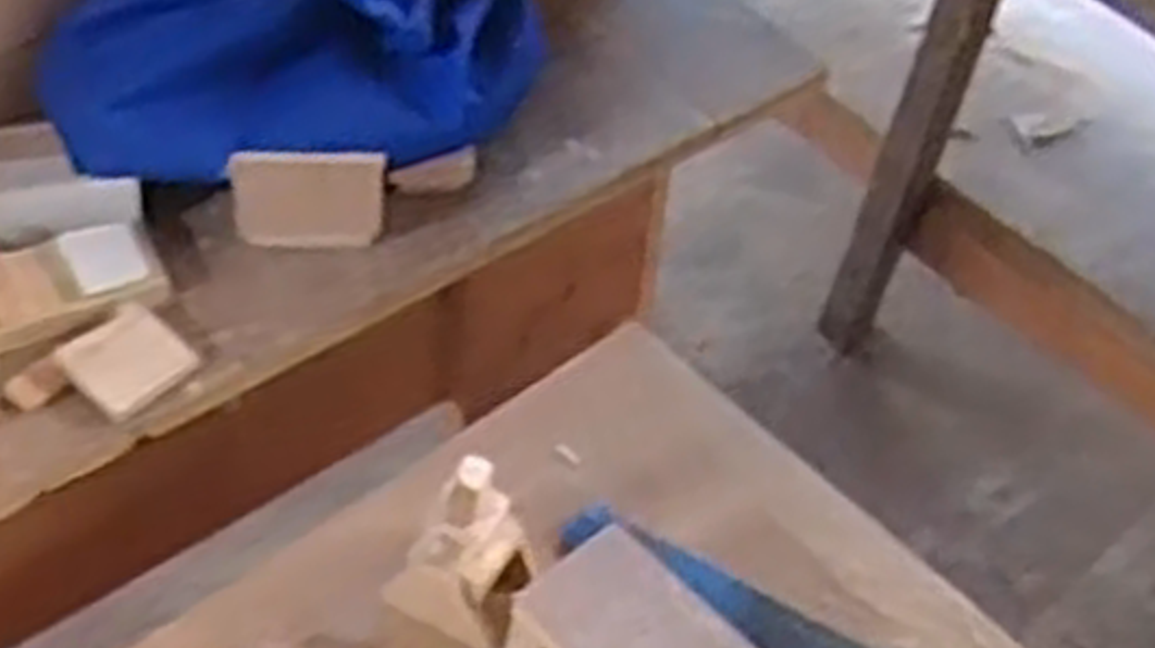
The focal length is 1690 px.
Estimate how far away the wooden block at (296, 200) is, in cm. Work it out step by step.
Opposite edges: (231, 198), (384, 198)
True span ≈ 8.1 cm
Span in the image = 384 - 231 = 153 px
Depth = focal length × true span / span in the image = 1690 × 8.1 / 153 = 89.5 cm
